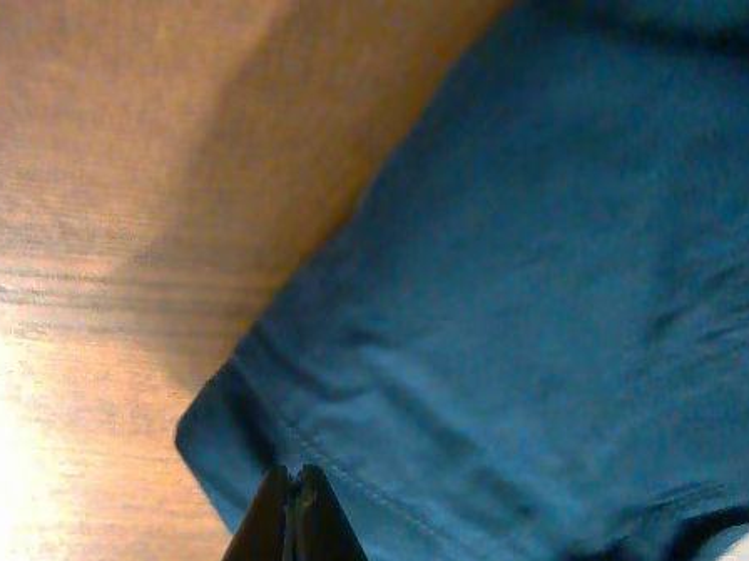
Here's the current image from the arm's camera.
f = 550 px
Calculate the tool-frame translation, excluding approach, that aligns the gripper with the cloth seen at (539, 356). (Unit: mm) Move the gripper 96 mm to the right and 42 mm down.
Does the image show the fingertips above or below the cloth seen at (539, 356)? The fingertips appear below the cloth seen at (539, 356) in the image.
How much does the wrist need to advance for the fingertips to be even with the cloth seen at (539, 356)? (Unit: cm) Looks like 11.3 cm.
